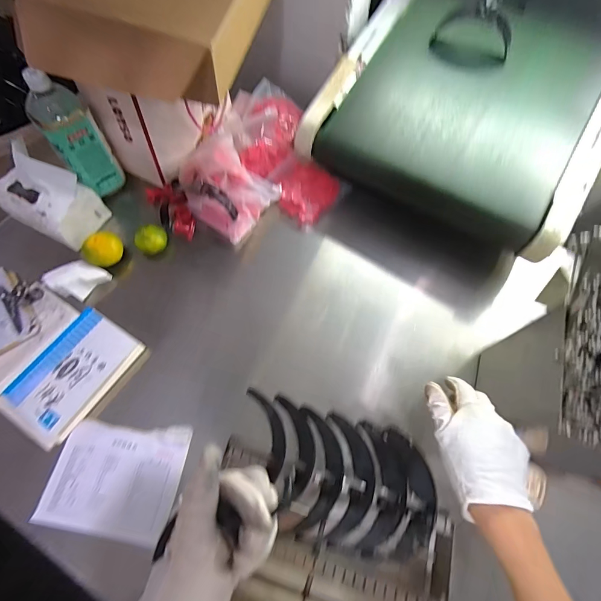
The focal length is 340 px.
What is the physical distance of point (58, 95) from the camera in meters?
0.540

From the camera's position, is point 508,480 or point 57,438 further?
point 57,438

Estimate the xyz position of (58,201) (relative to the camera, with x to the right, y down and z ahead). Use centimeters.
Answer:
(-39.8, -16.4, 56.6)

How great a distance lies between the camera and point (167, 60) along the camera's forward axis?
51.7 cm

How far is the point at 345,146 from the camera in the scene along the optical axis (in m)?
0.633

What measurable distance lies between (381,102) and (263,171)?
255 millimetres

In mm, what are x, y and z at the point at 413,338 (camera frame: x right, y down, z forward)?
(194, 66, 591)

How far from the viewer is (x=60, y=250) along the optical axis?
0.821m

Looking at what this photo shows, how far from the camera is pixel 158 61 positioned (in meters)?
0.515

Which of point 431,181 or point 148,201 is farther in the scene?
point 148,201

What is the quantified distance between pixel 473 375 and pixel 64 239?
0.740 meters

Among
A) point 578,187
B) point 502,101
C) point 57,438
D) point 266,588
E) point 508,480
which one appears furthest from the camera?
point 502,101

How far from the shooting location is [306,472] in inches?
16.26

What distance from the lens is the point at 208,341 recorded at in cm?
58.3

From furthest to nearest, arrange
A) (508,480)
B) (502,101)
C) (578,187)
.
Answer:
(502,101), (578,187), (508,480)

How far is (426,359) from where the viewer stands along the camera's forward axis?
0.581 m

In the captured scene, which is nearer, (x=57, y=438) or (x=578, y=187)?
(x=57, y=438)

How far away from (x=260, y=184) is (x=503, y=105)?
1.526 feet

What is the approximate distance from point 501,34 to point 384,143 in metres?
0.301

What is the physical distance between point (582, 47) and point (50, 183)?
0.962m

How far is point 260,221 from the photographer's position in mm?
680

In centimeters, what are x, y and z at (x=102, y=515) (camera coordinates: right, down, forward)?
(-27.0, 29.2, 46.7)

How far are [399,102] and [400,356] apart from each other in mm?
467
